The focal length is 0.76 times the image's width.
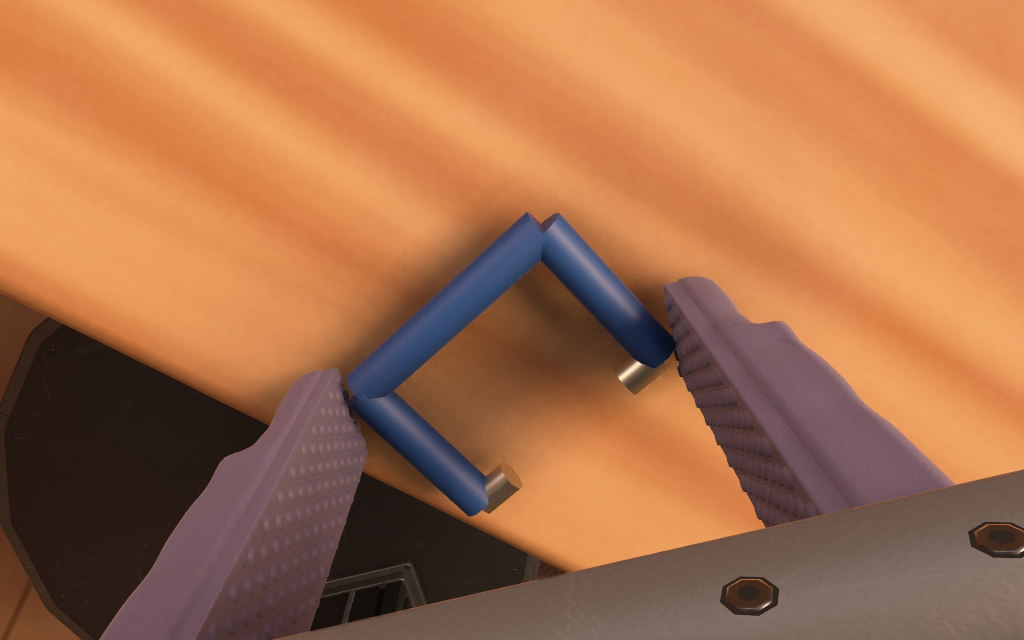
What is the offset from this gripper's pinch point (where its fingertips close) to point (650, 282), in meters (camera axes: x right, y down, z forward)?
(0.033, -0.021, 0.001)

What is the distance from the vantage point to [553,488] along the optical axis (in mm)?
204

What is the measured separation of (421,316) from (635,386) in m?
0.05

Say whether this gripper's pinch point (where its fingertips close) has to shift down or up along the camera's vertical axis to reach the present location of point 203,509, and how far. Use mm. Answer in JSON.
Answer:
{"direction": "down", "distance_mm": 19}

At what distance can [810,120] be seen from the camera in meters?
0.17

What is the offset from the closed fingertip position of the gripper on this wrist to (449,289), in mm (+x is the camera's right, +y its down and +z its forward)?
(-13, -19, -14)

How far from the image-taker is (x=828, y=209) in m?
0.18

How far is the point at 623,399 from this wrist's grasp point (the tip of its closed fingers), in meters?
0.03

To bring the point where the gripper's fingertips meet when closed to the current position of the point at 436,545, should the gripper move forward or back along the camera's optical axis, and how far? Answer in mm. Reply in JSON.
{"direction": "forward", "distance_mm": 666}

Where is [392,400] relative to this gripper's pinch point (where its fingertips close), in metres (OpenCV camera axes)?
(-0.027, 0.006, -0.005)

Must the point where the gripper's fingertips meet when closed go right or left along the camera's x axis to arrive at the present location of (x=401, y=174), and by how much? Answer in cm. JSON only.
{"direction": "left", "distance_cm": 2.5}

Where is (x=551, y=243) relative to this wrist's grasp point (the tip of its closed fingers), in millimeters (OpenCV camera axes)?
(9, -28, -19)

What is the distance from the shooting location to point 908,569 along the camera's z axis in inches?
2.49

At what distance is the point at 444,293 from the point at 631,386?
47mm

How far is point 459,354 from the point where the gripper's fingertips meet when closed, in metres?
0.01

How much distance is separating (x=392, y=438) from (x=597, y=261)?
0.06m

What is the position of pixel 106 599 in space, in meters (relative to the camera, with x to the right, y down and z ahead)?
(-0.449, 0.310, 0.869)

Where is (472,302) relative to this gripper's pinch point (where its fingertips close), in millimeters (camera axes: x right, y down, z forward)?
(-8, -16, -15)

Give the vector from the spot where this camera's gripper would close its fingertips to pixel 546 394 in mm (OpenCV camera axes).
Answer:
(9, 6, 10)

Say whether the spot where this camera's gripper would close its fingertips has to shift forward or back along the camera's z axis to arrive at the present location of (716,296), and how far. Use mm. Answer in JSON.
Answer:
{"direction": "back", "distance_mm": 24}
